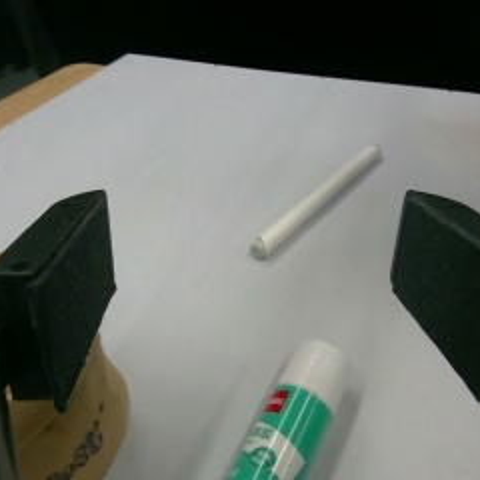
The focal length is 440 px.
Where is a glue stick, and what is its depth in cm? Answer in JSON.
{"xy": [277, 457], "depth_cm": 15.3}
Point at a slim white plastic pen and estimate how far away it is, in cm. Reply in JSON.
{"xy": [277, 235], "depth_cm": 26.5}
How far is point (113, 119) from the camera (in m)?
0.417
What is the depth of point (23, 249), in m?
0.078
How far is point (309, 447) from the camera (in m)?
0.160
